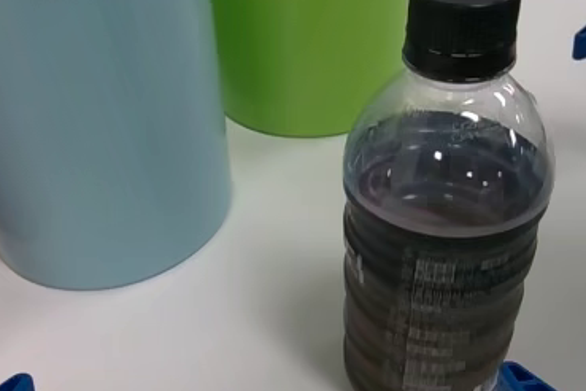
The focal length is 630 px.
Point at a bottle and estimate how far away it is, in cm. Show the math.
Location: (448, 191)
Endpoints: (346, 197), (548, 197)
Size in the image = 548 - 346 = 202 px
Physical size: about 6.3 cm
Distance from the camera = focal length * physical size / size in the image = 630 * 6.3 / 202 = 19.6 cm
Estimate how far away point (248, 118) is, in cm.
44.8
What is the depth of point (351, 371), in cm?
26.9
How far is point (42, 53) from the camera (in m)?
0.249
